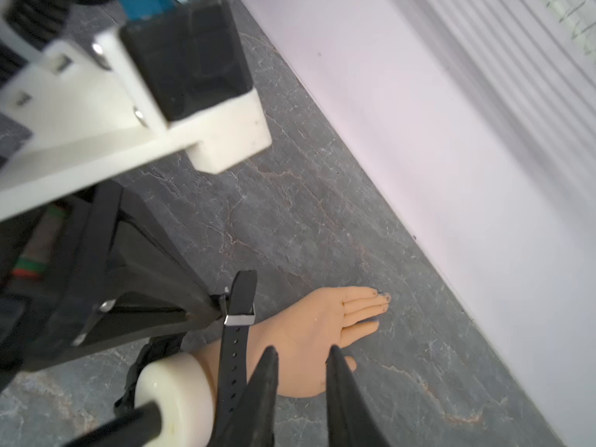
The watch at [234, 351] has a depth from the camera of 6 in.
From where the picture was taken, the surface at [259, 193] is about 12 in away.
Of the surface at [270, 399] and the surface at [501, 86], the one with the larger depth is the surface at [501, 86].
From the lens, the surface at [234, 38] is about 3 in away.
Of the two, the surface at [240, 435] and the surface at [76, 319], the one nearest the camera is the surface at [240, 435].
